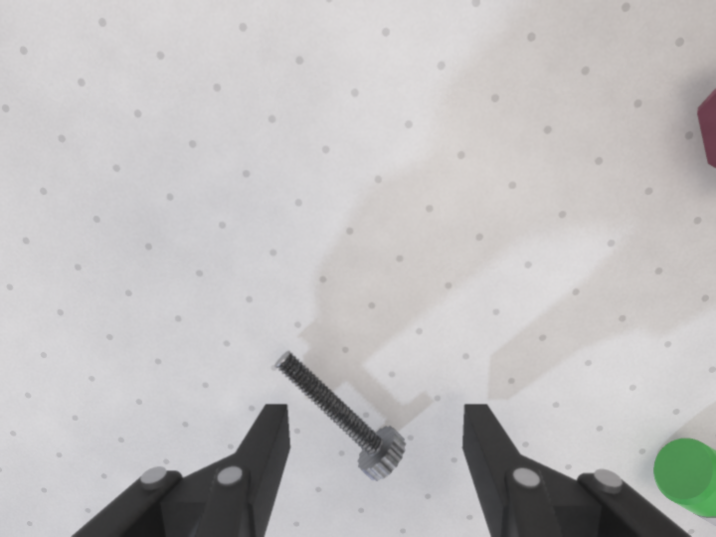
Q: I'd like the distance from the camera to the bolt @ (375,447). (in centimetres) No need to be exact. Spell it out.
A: Eleven centimetres.
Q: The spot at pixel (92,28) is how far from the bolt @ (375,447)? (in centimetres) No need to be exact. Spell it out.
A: Thirteen centimetres.
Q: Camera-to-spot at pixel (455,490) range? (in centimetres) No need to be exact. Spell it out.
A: Thirteen centimetres.
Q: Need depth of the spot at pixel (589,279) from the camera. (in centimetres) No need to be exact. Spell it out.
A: Eleven centimetres.
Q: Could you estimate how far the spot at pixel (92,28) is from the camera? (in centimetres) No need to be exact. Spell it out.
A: Ten centimetres.
